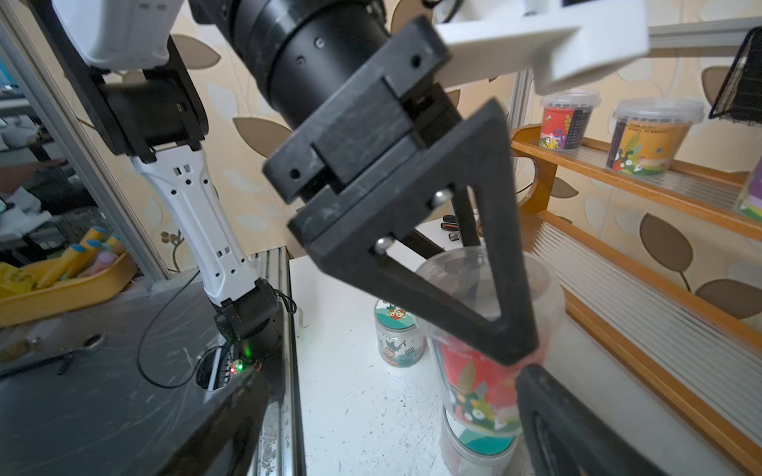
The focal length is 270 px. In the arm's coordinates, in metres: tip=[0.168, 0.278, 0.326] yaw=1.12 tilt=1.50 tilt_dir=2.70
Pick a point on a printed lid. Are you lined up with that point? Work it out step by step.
Printed lid: at (655, 110)
Where the gripper would land if lowered straight down: below the image
Gap right in the image: about 0.261 m
Gap up in the image: about 0.224 m
Image right, in the arm's axes = (cos(yaw), sin(yaw)) = (cos(1.12), sin(1.12)) = (0.436, 0.900)
Image up, in the arm's axes = (-sin(yaw), cos(yaw)) = (-0.900, 0.436)
Move = gap right * image right + gap up * image up = 0.261 * (0.436, 0.900) + 0.224 * (-0.900, 0.436) = (-0.088, 0.333) m
Target = tip + move = (0.168, 0.278) + (-0.088, 0.333) = (0.080, 0.611) m
Distance to move = sqrt((-0.088)^2 + 0.333^2) = 0.344 m
Lined up (within 0.02 m)? 0.344 >= 0.02, so no
